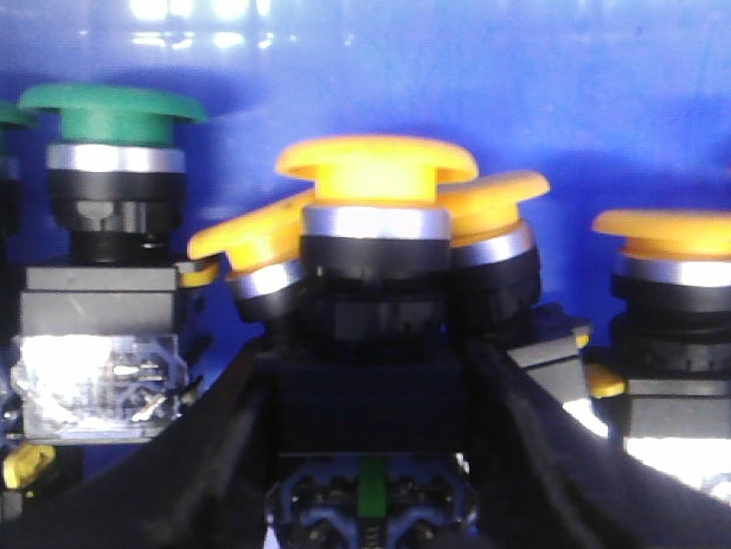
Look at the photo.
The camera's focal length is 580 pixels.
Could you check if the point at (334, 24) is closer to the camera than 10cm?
no
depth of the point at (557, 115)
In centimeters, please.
about 15.2cm
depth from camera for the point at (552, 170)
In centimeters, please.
about 15.5cm
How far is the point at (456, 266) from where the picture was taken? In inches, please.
about 5.1in
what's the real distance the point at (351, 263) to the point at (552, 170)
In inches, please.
about 3.1in
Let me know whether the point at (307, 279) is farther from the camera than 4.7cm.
yes
